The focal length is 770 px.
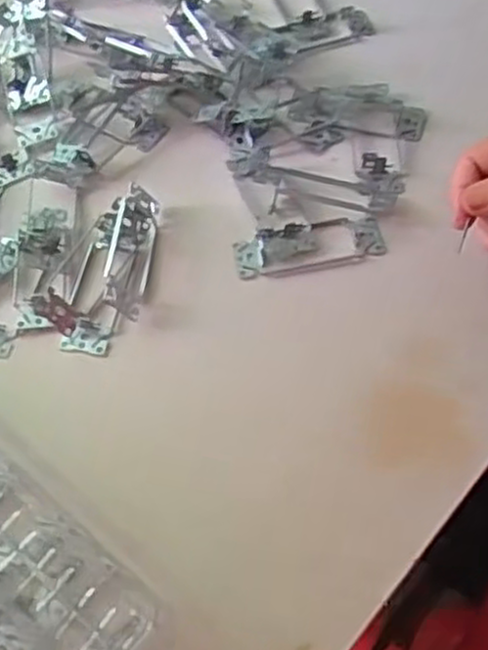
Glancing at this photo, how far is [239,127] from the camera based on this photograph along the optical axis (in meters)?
0.586

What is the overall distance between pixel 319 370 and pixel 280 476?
3.00 inches

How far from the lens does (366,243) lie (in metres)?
0.544

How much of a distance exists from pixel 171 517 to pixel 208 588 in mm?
49

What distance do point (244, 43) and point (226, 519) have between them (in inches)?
15.91

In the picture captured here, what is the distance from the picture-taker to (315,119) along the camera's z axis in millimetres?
597

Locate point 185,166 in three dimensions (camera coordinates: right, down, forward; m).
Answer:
(-0.045, -0.122, 0.585)

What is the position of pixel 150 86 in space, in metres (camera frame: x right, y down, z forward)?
(-0.073, -0.186, 0.589)

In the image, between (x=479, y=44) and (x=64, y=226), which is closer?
(x=64, y=226)

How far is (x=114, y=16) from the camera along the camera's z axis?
660 millimetres

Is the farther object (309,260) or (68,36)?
(68,36)

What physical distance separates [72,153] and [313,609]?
363mm

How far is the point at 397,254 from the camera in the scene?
541mm

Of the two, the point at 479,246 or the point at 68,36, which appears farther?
the point at 68,36

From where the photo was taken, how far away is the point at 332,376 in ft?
1.687

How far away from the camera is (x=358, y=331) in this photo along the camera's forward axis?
1.722ft

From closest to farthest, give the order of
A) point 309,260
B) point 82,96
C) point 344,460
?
point 344,460 → point 309,260 → point 82,96

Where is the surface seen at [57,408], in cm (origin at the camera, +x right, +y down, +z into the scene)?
(-12.3, 5.5, 50.3)

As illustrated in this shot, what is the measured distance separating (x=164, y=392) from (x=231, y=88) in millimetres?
258

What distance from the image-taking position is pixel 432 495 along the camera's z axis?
467 millimetres

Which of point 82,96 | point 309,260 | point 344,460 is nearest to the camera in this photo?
point 344,460

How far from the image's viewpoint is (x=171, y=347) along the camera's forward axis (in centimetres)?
52.0

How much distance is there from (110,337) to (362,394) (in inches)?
6.82
